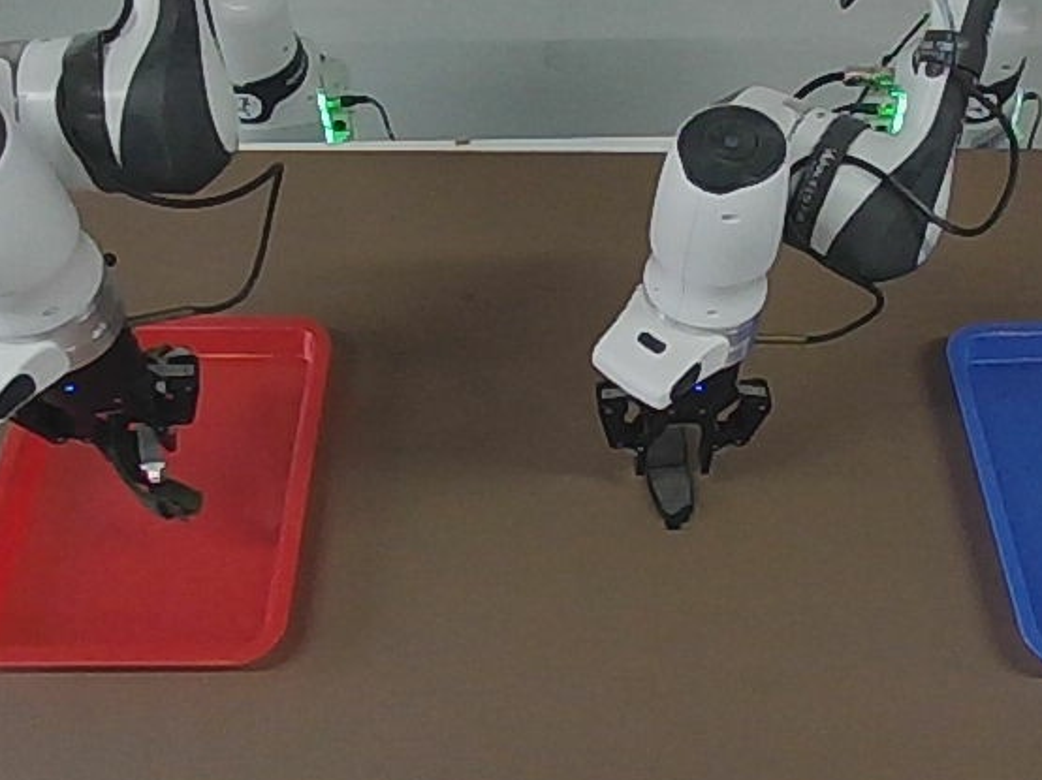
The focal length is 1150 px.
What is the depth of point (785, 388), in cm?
106.8
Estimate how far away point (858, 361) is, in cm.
108.8
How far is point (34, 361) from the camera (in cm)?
70.7
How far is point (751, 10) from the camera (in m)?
1.866
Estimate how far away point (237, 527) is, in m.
0.972
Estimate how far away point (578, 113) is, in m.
2.034
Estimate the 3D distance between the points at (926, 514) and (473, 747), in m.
0.426
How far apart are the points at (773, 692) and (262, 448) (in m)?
0.486
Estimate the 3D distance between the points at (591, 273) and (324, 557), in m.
0.381
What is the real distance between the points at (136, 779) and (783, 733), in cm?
48.3
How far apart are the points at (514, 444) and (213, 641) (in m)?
0.295
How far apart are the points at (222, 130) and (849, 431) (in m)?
0.597
